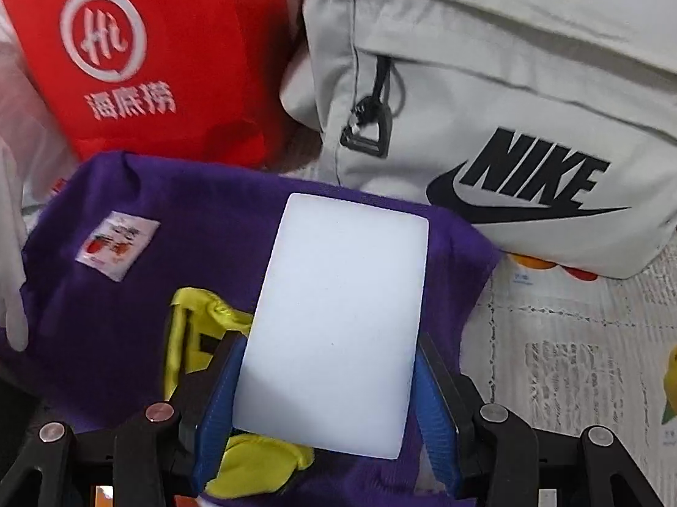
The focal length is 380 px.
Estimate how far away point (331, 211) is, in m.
0.130
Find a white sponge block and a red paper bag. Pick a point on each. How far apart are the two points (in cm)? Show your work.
White sponge block: pixel (327, 369), depth ≈ 10.5 cm
Red paper bag: pixel (144, 0), depth ≈ 19.6 cm
Offset in the image plane ≈ 23.9 cm
Depth offset = 19.6 - 10.5 = 9.1 cm
Straight-line distance = sqrt(offset in the image plane^2 + depth offset^2) = sqrt(23.9^2 + 9.1^2) = 25.6 cm
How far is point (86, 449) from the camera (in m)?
0.063
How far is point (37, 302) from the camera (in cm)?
24.0
